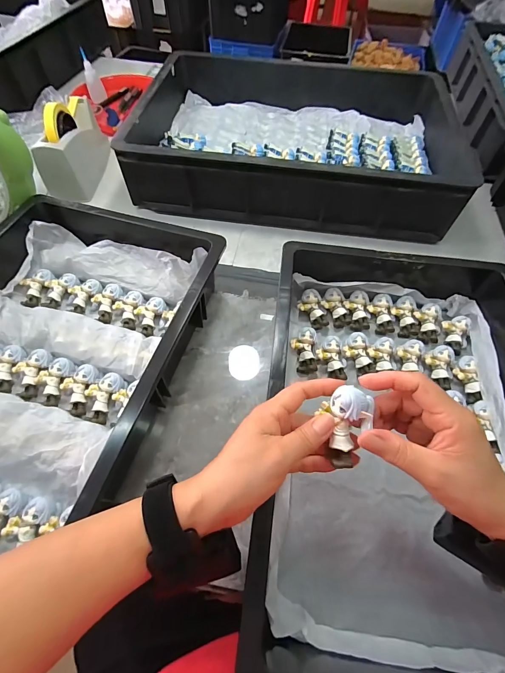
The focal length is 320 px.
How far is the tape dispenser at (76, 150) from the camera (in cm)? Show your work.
Opposite edges: (70, 97), (70, 201)
Physical size ≈ 20.0 cm
Apparent size = 201 - 97 = 104 px
Depth = focal length × physical size / apparent size = 320 × 20.0 / 104 = 61.5 cm
